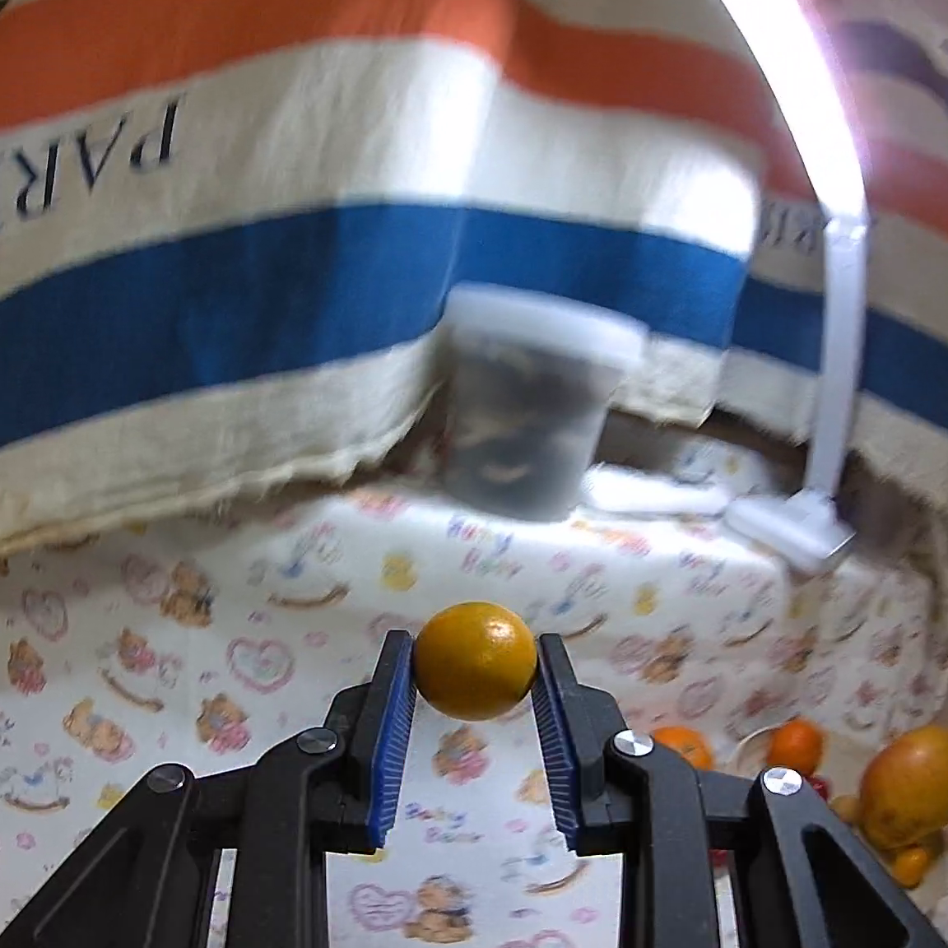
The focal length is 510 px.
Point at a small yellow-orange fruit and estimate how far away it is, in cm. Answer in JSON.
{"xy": [477, 661], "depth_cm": 10.4}
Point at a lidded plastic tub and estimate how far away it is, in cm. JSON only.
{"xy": [519, 410], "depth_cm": 23.1}
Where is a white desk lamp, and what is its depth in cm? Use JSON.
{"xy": [792, 526], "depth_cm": 28.9}
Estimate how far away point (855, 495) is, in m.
0.34
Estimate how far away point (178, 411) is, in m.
0.16
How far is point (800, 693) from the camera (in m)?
0.31
